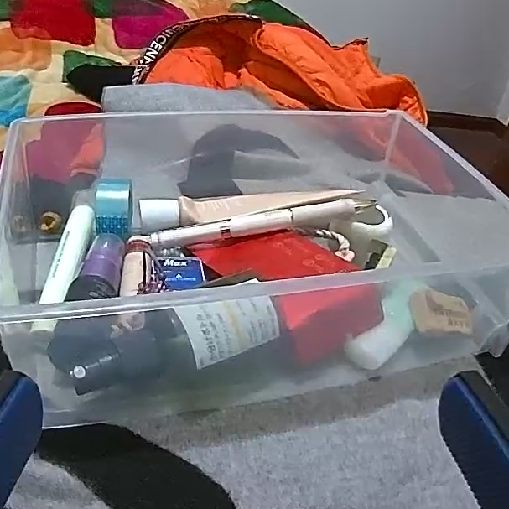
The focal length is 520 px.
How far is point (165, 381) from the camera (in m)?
0.193
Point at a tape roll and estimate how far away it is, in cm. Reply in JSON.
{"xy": [113, 197], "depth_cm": 27.9}
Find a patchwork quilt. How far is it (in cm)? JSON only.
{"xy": [11, 57], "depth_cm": 70.8}
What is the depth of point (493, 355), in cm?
26.3
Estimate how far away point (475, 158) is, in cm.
217.9
